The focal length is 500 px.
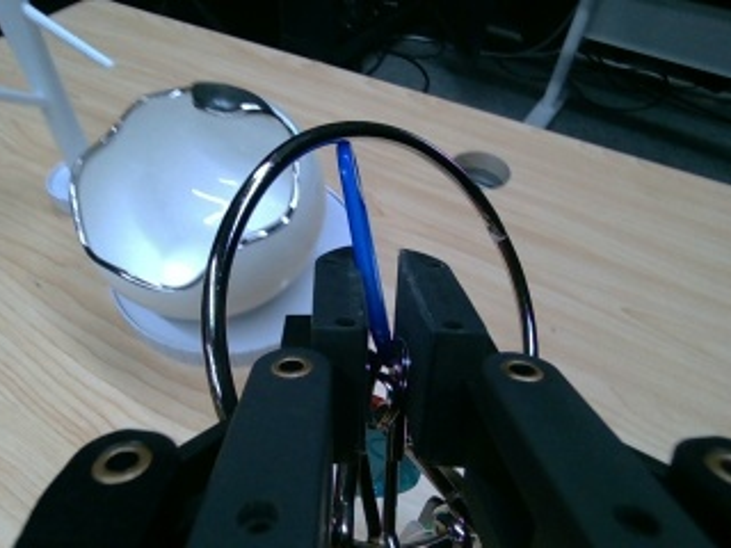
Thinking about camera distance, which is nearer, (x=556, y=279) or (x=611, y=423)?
(x=611, y=423)

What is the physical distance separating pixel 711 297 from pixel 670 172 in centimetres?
13.4

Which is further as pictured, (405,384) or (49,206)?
(49,206)

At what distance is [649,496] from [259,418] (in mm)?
45

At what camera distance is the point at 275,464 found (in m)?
0.056

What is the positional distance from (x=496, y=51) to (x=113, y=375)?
6.589 ft

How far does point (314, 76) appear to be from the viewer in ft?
1.640

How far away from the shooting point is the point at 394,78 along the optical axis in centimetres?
179.0

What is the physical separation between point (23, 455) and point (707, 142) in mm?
1938

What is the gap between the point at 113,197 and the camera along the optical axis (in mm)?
252

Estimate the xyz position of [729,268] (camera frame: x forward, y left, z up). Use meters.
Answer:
(0.358, -0.253, 0.004)

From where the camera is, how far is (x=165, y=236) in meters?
0.239

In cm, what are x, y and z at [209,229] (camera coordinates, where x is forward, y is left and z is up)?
(23.9, 7.7, 2.2)

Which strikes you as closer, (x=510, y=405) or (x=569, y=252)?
(x=510, y=405)

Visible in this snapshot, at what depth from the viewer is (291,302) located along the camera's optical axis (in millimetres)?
299

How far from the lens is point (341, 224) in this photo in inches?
13.67

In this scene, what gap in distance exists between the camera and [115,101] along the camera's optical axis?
45.8cm

